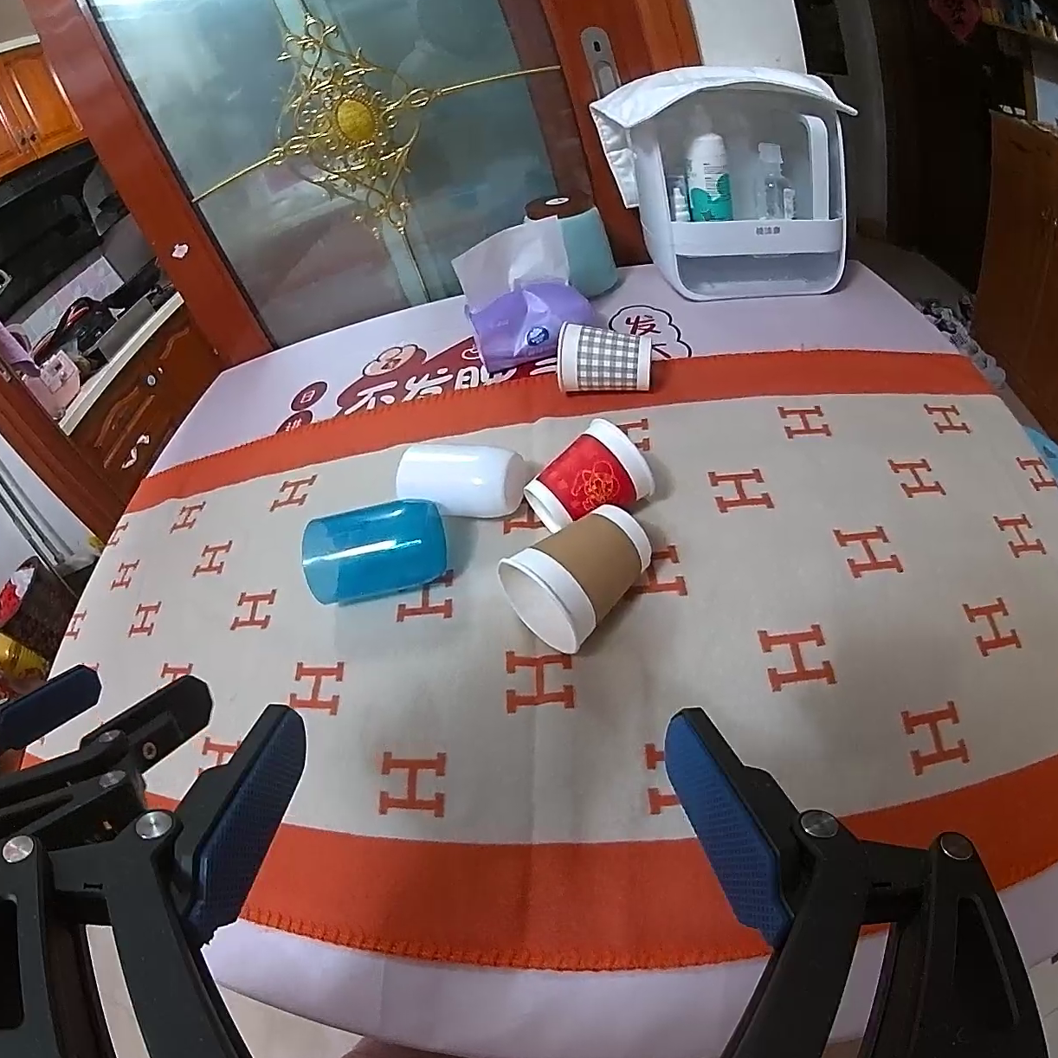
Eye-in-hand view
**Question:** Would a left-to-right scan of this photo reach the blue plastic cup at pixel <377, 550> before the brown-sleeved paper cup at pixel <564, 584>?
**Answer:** yes

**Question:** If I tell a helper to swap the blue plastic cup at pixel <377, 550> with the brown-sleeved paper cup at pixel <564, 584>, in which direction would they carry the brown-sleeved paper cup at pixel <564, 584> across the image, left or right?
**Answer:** left

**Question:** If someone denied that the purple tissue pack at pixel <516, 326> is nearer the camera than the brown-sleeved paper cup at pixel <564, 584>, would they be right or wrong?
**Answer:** right

